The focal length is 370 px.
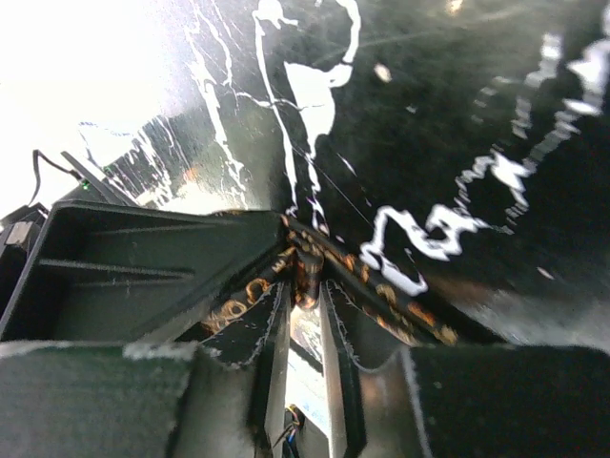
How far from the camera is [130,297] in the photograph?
0.408 ft

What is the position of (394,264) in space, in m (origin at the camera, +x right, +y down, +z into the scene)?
(0.026, 0.009, 0.112)

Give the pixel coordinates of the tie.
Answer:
(307, 270)

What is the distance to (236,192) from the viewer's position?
16.4cm

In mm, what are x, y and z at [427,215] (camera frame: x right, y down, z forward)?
(27, -4, 86)

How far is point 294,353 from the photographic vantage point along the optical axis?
14.04 inches

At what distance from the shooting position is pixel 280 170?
12.1cm

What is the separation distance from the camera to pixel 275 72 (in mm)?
89

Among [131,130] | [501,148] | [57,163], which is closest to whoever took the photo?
[501,148]

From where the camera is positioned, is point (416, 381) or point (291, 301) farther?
point (291, 301)

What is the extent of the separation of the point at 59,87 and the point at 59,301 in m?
0.230

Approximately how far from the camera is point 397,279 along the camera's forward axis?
4.59 inches

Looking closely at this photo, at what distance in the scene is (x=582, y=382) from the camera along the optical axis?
3.2 cm

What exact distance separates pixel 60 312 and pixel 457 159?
0.127m

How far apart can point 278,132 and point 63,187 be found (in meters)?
0.573

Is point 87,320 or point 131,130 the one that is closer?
point 87,320

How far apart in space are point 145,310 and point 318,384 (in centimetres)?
28.9

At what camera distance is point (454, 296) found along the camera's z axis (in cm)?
10.1
